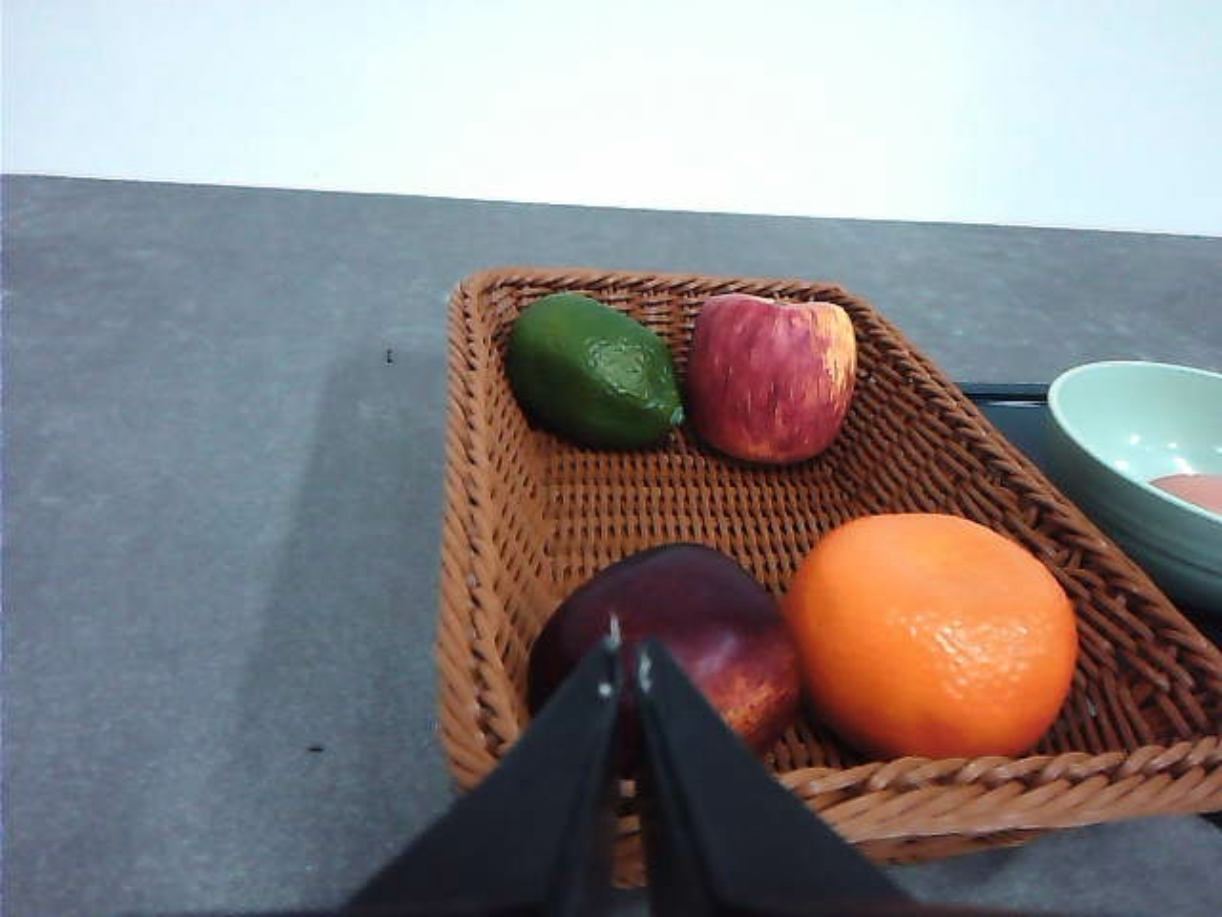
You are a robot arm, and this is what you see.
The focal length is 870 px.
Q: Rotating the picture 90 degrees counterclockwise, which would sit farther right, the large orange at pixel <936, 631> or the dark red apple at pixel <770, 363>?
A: The large orange
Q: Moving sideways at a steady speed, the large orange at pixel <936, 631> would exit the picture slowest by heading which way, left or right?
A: Left
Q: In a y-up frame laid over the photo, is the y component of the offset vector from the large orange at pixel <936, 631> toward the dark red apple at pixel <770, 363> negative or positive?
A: Positive
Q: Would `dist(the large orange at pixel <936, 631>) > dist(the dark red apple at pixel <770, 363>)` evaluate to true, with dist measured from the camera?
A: No
